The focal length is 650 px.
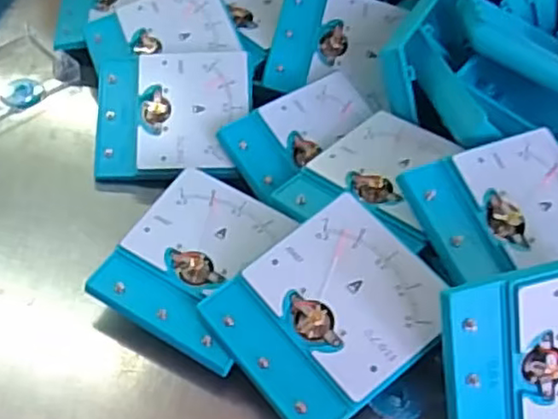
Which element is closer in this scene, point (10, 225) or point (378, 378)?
point (378, 378)

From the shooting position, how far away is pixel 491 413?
337 millimetres

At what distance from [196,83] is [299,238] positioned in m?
0.16

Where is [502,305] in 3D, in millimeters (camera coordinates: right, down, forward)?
(104, 46, 322)

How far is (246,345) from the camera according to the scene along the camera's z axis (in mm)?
351

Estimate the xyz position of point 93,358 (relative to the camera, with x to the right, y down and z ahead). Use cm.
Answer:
(-10.8, 8.7, 36.3)

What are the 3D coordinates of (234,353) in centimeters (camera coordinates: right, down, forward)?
(-2.5, 7.9, 35.2)

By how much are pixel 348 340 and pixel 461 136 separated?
166mm

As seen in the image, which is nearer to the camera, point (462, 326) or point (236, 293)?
point (462, 326)

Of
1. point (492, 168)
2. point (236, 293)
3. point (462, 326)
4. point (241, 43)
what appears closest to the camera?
point (462, 326)

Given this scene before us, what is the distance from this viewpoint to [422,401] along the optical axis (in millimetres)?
368

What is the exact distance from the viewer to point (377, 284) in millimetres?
360

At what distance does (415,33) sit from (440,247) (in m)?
0.17

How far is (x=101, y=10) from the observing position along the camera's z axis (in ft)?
1.76

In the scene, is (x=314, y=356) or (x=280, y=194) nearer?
(x=314, y=356)

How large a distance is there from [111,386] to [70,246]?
0.11m

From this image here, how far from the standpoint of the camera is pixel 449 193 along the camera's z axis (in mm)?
390

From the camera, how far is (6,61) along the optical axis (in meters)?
0.53

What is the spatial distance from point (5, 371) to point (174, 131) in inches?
7.92

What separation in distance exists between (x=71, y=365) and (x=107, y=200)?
0.437 ft

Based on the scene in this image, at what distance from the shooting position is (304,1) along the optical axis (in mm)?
524

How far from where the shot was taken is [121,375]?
0.36 meters

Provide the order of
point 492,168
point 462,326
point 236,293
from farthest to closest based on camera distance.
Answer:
point 492,168, point 236,293, point 462,326
